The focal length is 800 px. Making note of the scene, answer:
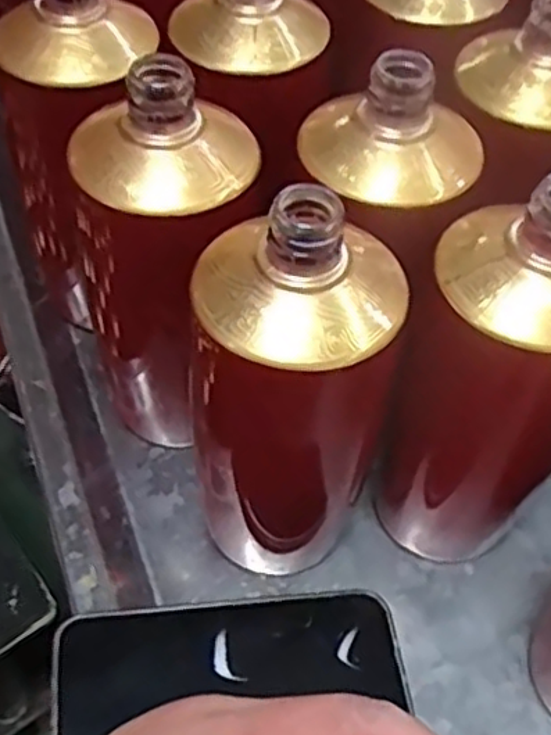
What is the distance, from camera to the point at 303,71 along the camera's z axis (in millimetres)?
393

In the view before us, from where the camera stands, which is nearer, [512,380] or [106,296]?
[512,380]

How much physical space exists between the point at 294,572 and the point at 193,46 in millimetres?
262

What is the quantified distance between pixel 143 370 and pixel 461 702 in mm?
233

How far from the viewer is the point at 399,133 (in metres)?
0.339

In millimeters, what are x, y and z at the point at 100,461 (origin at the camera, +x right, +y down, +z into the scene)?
(-97, 52, 441)

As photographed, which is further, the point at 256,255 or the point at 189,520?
the point at 189,520

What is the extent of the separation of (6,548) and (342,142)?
22.29 inches

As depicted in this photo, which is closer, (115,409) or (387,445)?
(387,445)

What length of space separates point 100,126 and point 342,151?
9.9 centimetres

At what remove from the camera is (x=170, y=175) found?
32.4 centimetres

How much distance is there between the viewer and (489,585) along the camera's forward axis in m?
0.406

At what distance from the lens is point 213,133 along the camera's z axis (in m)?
0.334

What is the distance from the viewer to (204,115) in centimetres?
33.4

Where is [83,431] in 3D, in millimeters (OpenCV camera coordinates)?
(-108, 37, 451)

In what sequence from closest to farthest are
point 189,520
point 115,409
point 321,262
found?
point 321,262 → point 189,520 → point 115,409

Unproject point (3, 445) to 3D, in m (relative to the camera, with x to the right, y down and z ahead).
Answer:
(-0.404, 0.117, 1.184)

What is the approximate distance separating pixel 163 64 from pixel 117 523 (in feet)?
0.731

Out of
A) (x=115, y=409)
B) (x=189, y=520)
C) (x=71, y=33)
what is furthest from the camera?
(x=115, y=409)

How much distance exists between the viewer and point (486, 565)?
41.3 cm

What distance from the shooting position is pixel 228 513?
0.408m

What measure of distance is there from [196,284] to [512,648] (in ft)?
0.777

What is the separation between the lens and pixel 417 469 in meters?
0.386
